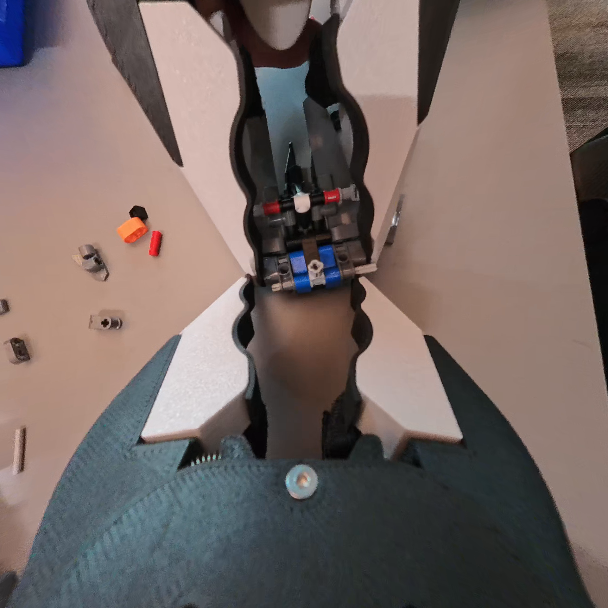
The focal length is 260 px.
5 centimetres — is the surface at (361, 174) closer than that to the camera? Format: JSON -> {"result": false}
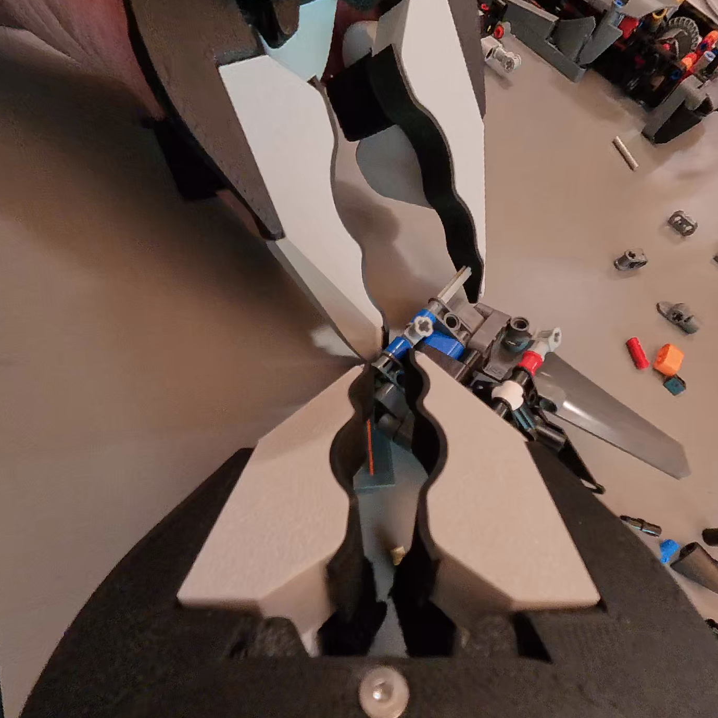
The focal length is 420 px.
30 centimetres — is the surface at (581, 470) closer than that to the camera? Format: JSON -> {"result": true}
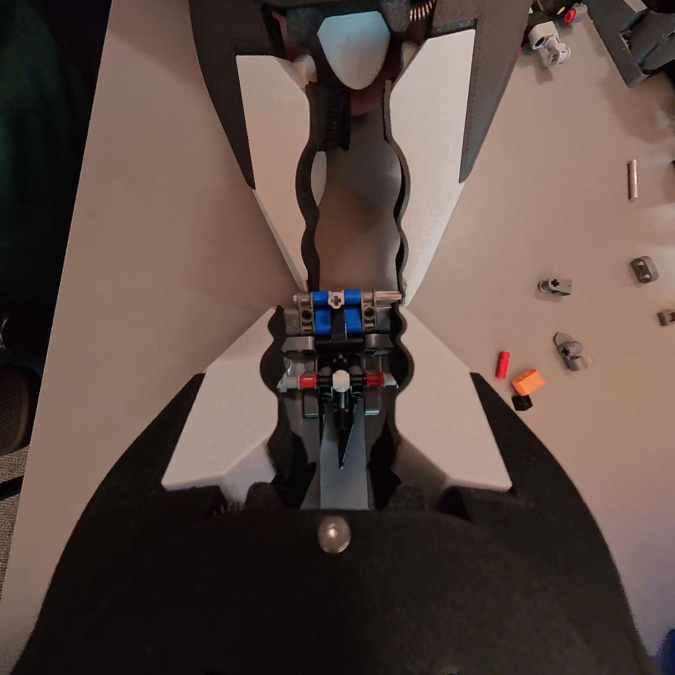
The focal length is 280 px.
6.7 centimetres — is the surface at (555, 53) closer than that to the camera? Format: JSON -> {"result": false}
